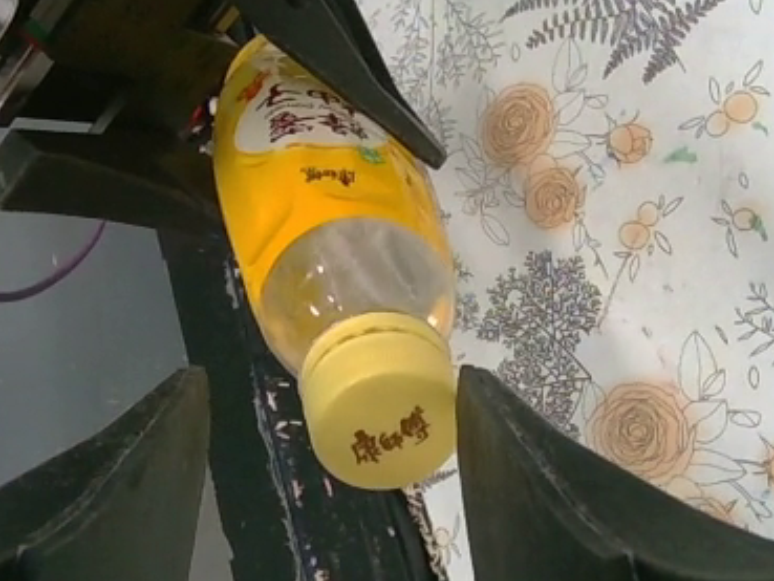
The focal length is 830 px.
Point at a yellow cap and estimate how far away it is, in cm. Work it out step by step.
Pixel: (378, 374)
Endpoints: (377, 313), (377, 487)
Size in pixels = 487 − 313 = 174 px
Physical size ≈ 3.4 cm
Depth = focal length × physical size / size in pixels = 830 × 3.4 / 174 = 16.2 cm
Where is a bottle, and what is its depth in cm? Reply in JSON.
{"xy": [336, 235], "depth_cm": 18.6}
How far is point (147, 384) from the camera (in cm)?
55.0
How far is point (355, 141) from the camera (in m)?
0.219
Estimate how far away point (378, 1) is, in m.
0.453
